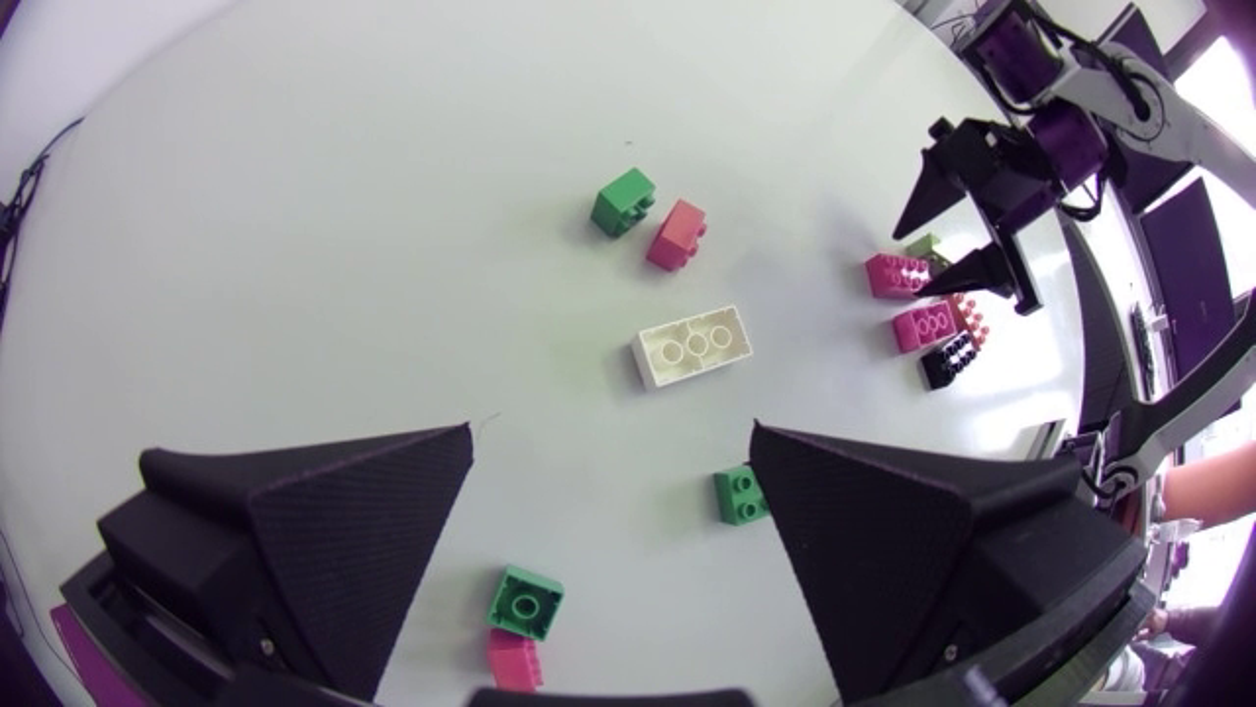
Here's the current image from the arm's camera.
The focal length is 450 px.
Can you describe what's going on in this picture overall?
Two black gripper fingers frame a view of toy building bricks in green, pink, red, white and black, scattered about. Another robot arm with a black gripper hovers over a cluster of bricks on the right. Beyond it are dark screens, bright windows and part of a person's arm.

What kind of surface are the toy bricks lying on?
A smooth white tabletop

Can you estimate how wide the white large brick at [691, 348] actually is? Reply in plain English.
To fit around the white large brick at [691, 348], the fingers should spread 3.3 cm.

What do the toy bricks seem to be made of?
Hard, glossy plastic

